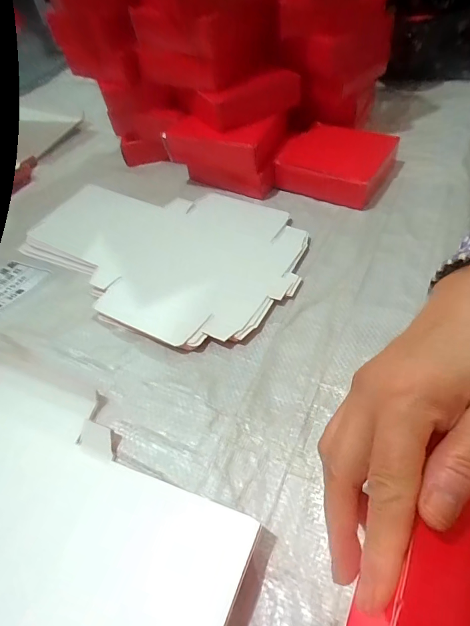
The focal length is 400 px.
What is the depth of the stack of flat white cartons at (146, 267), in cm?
48.9
